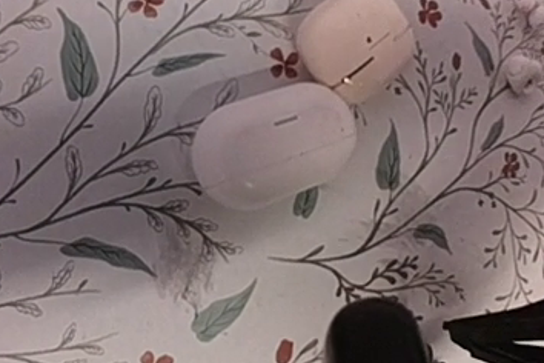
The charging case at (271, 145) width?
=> 3.9 centimetres
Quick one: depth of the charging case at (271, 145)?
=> 18.4 centimetres
